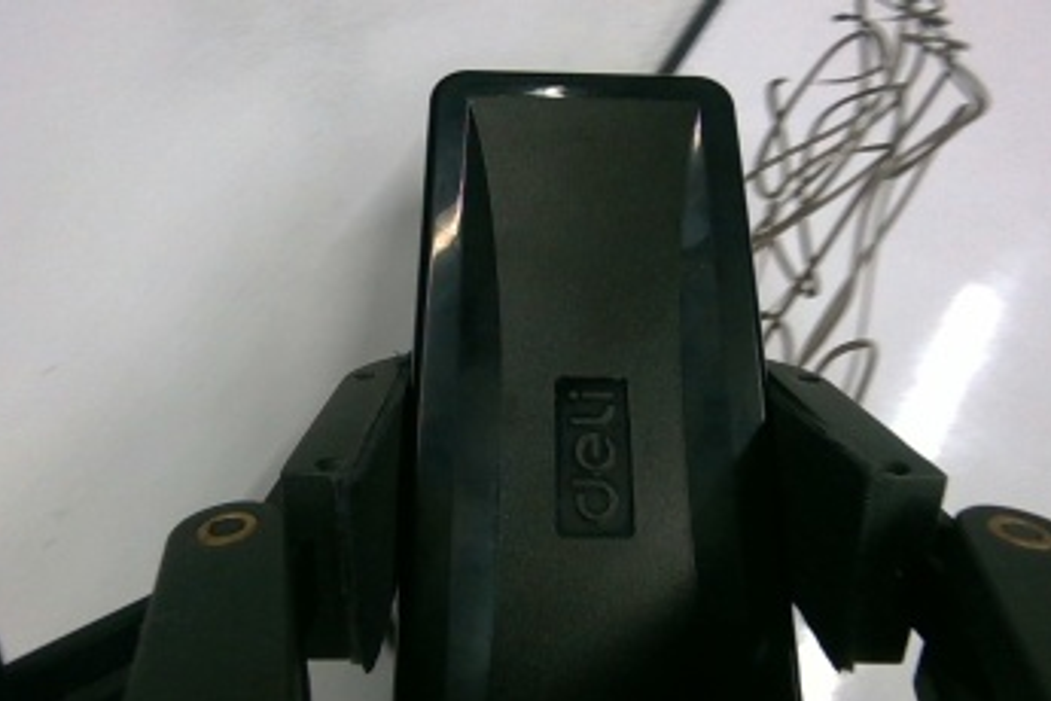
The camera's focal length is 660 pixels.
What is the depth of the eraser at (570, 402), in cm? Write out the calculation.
Physical size ≈ 4.1 cm
Opposite edges: (418, 402), (763, 402)
Apparent size = 763 - 418 = 345 px
Depth = focal length · physical size / apparent size = 660 · 4.1 / 345 = 7.8 cm
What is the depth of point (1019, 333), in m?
0.12
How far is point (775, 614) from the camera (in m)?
0.07
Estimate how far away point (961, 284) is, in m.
0.13
